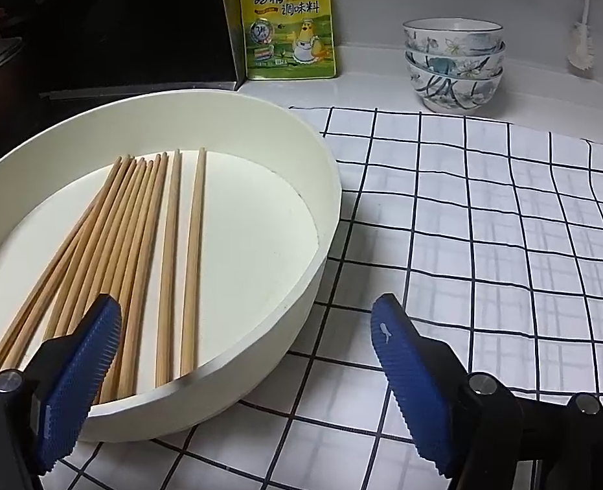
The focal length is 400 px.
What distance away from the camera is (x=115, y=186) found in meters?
0.307

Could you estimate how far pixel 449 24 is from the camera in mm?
403

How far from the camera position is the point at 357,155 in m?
0.364

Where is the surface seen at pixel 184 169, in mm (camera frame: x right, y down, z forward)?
(-100, -64, 327)

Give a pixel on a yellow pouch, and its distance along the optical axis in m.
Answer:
[289,18], 0.472 m

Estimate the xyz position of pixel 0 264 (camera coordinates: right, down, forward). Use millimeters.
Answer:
(-240, 22, 254)

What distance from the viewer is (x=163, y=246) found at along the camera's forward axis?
0.263m

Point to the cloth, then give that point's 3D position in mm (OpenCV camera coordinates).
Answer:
(535, 251), at (182, 9, 271)

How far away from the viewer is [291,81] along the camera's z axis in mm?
510

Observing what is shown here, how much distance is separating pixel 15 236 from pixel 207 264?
186 mm

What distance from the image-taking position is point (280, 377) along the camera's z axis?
8.60 inches

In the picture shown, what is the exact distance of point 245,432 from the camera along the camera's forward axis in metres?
0.194

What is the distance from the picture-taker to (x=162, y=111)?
324 mm

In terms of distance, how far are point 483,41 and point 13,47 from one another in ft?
1.575

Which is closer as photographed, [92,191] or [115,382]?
[115,382]

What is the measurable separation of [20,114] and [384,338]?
40.8 cm

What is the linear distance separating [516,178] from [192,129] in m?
0.302

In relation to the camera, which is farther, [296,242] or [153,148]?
[153,148]

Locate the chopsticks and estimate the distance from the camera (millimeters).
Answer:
(140, 251), 254 millimeters

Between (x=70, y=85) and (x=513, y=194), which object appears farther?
(x=70, y=85)
